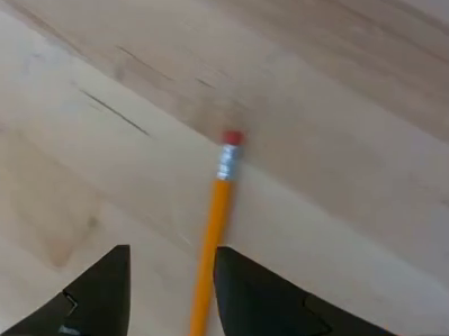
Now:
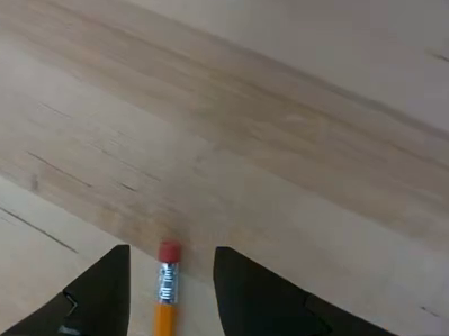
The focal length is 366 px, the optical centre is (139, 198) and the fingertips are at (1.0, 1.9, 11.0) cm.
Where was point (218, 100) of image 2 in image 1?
[292, 7]
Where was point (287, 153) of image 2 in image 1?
[346, 60]
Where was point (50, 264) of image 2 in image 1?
[126, 146]
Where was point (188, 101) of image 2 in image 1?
[265, 8]
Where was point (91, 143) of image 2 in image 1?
[175, 41]
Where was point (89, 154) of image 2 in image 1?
[172, 51]
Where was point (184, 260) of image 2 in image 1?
[243, 147]
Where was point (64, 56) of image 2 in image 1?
out of view
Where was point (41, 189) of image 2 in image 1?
[126, 80]
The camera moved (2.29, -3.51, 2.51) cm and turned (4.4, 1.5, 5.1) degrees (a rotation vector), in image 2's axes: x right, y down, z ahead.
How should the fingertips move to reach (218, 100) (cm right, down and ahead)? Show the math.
In image 1: (292, 7)
Lens distortion: small
Without the rotation = (292, 7) rotated by (-4.4, -1.5, -5.1) degrees = (260, 31)
Disparity in y = 31 − 100 = -69 px
Pixels from centre = 31 − 198 = -167 px
Depth = (focal length × move down − pixels from centre × move ahead) ÷ disparity = (366 × (-3.51) − (-167) × 2.51) ÷ (-69) = (-1284.66 − (-419.17)) ÷ (-69) = -865.49 ÷ (-69) = 12.5 cm
Right of the camera = (x − centre x) × depth ÷ focal length = (218 − 139) × 12.5 ÷ 366 = 2.7 cm
Down from the camera = (y − centre y) × depth ÷ focal length = (100 − 198) × 12.5 ÷ 366 = -3.3 cm
Offset = (right, down, depth) − fingertips = (2.7, -3.3, 12.5) − (1.0, 1.9, 11.0) = (1.7, -5.2, 1.5) cm
Between the fingers? no
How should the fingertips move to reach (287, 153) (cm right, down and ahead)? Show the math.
In image 1: (346, 60)
Lens distortion: small
Without the rotation = (346, 60) rotated by (-4.4, -1.5, -5.1) degrees = (317, 76)
Disparity in y = 76 − 153 = -77 px
Pixels from centre = 76 − 198 = -122 px
Depth = (focal length × move down − pixels from centre × move ahead) ÷ disparity = (366 × (-3.51) − (-122) × 2.51) ÷ (-77) = (-1284.66 − (-306.22)) ÷ (-77) = -978.44 ÷ (-77) = 12.7 cm
Right of the camera = (x − centre x) × depth ÷ focal length = (287 − 139) × 12.7 ÷ 366 = 5.1 cm
Down from the camera = (y − centre y) × depth ÷ focal length = (153 − 198) × 12.7 ÷ 366 = -1.6 cm
Offset = (right, down, depth) − fingertips = (5.1, -1.6, 12.7) − (1.0, 1.9, 11.0) = (4.1, -3.5, 1.7) cm
Between the fingers? no
